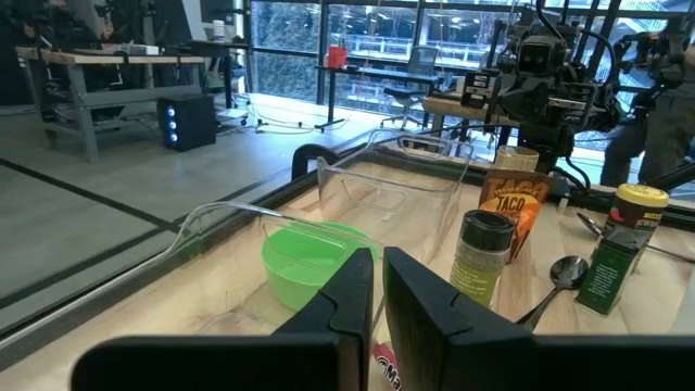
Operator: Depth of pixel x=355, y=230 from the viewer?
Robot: Depth: 0.40 meters.
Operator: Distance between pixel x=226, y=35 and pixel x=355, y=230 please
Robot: It's about 4.43 meters.
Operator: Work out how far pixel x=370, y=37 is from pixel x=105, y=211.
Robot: ~3.46 meters
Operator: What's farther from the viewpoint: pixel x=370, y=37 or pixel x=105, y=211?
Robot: That's pixel x=370, y=37.
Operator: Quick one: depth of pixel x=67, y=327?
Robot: Maybe 0.30 meters.
